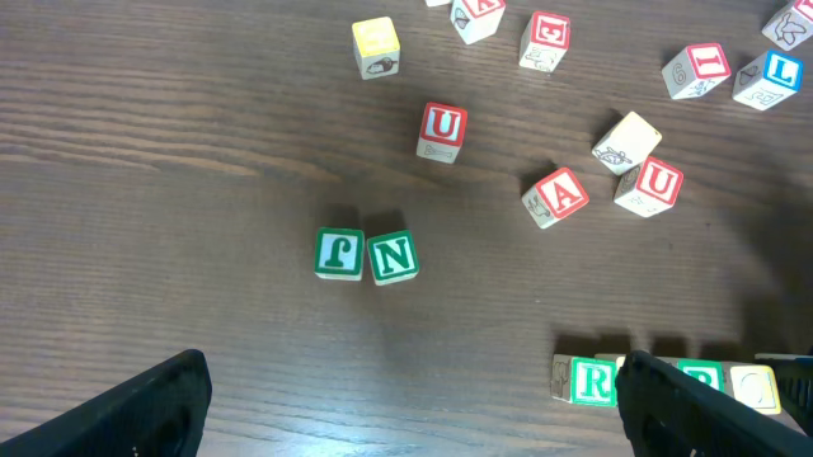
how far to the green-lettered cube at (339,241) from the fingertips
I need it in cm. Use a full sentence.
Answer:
The gap from the gripper tips to the green-lettered cube at (339,241) is around 18.0 cm.
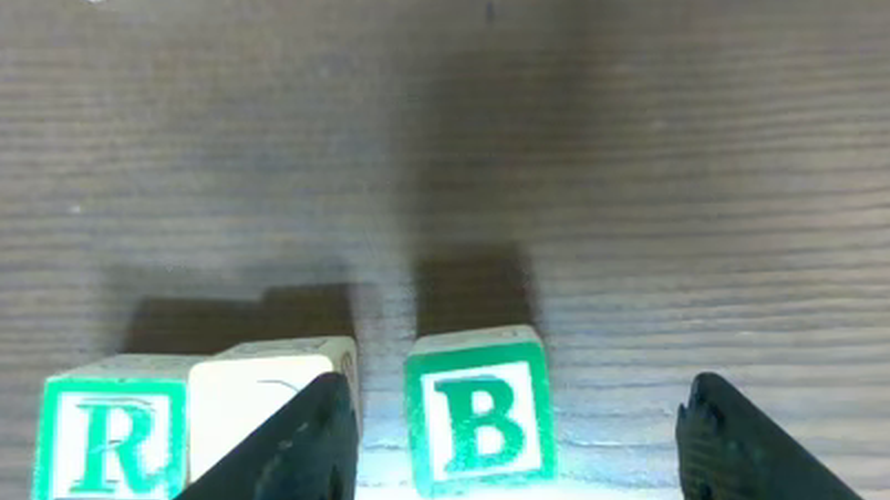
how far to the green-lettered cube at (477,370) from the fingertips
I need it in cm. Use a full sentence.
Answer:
The gap from the gripper tips to the green-lettered cube at (477,370) is around 5.7 cm.
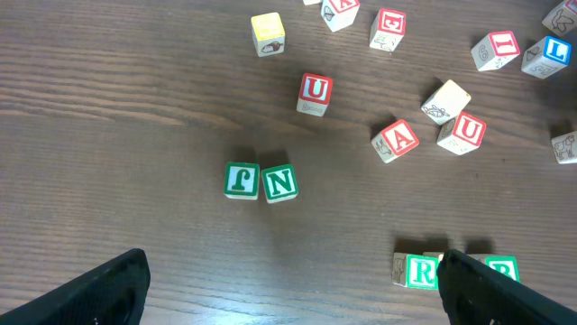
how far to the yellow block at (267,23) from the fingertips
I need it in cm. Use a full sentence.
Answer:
The gap from the gripper tips to the yellow block at (267,23) is around 27.7 cm.
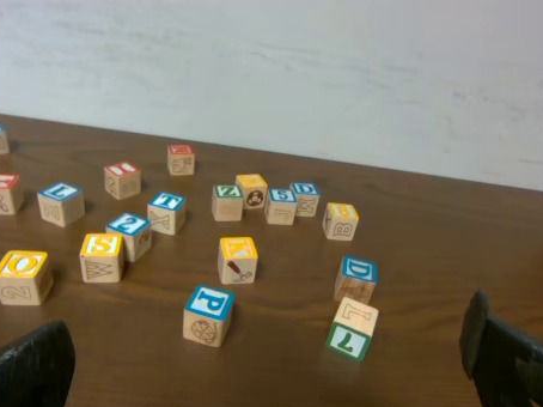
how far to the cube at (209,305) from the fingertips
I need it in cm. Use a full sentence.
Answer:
The gap from the gripper tips to the cube at (209,305) is around 19.4 cm.
